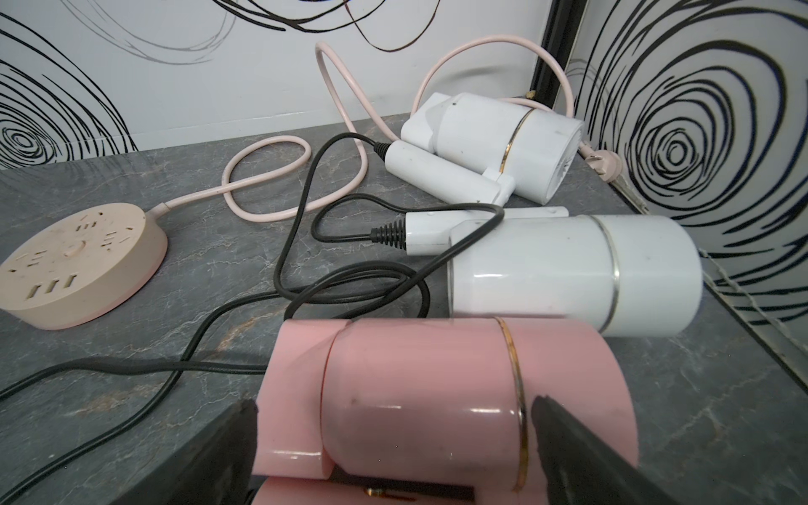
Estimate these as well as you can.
> With scissors working up from the picture's bottom, which of the pink blow dryer at (391, 398) or the round beige socket hub at (85, 264) do they reach first?
The pink blow dryer
> From the camera's view, if a tape measure were pulled out from the round beige socket hub at (85, 264) to reach the gripper, which way would it extend, left or right?
Right
> If the true camera distance of the pink blow dryer at (391, 398) were mistakenly recorded as the distance of the round beige socket hub at (85, 264), would the recorded value for the round beige socket hub at (85, 264) be too low or too high?
Too low
> If the pink blow dryer at (391, 398) drifted to the left in the image, would it gain clearance from the round beige socket hub at (85, 264)?
No
> A rangefinder aimed at the round beige socket hub at (85, 264) accidentally measured the pink blow dryer at (391, 398) instead. Is the resulting reading for the round beige socket hub at (85, 264) too high or too low?
Too low
